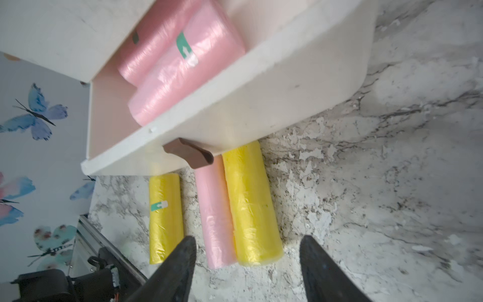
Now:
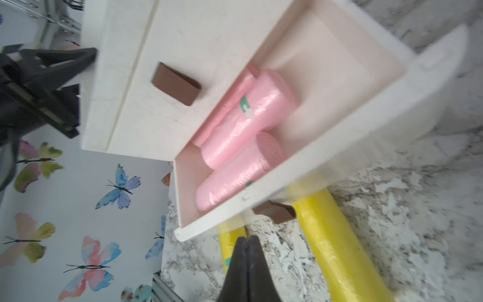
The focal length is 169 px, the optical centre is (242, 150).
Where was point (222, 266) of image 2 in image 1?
[149, 211]
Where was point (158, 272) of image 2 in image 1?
[86, 214]
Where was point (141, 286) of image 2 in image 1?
[63, 226]
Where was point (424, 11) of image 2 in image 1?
out of view
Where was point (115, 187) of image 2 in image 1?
[28, 112]
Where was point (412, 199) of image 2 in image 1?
[324, 168]
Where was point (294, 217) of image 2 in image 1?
[210, 164]
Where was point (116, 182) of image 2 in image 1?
[29, 106]
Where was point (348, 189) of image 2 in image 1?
[278, 153]
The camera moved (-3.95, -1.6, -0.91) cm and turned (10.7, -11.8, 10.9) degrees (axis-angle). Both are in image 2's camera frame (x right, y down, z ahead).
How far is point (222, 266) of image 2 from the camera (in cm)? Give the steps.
In image 1: (149, 211)
Lens distortion: small, but non-square pixels can throw off triangulation
Estimated depth ≈ 35.7 cm
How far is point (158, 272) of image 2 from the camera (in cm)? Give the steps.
In image 1: (86, 214)
Lens distortion: small, but non-square pixels can throw off triangulation
Estimated depth ≈ 59.1 cm
